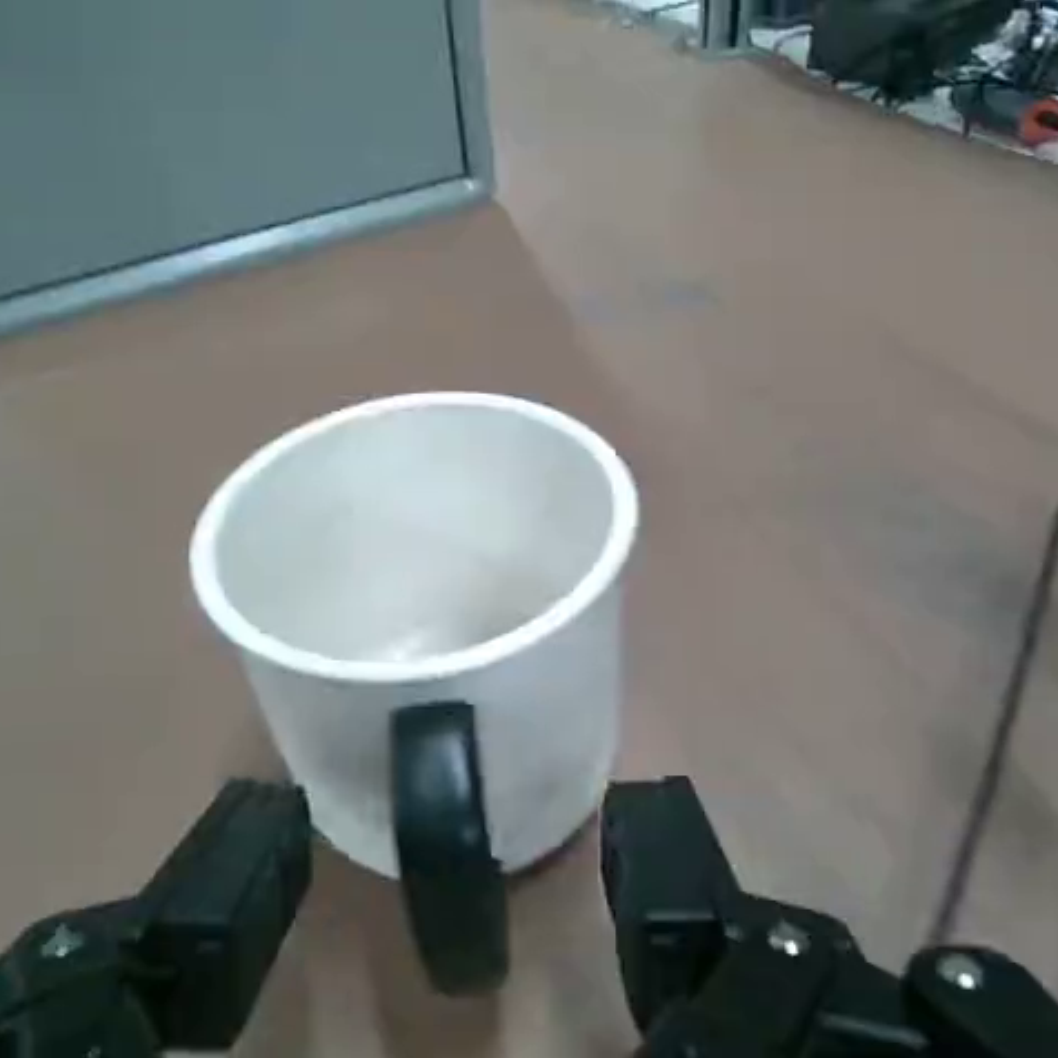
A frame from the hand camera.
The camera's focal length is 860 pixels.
[request] With y pointing up, when moving the mouse from the handle at pixel (x=452, y=881) to the white cup at pixel (x=423, y=547), is the vertical offset positive or negative?
(A) negative (B) positive
[reply] (B)
[request] Which would a lidar pulse from the camera bounce back from sooner: the handle at pixel (x=452, y=881) or the white cup at pixel (x=423, y=547)?
(A) the handle (B) the white cup
[reply] (A)
[request] In a coordinate system for this image where y increases upward, would the handle at pixel (x=452, y=881) get a lower y value than the white cup at pixel (x=423, y=547)?
(A) no (B) yes
[reply] (B)
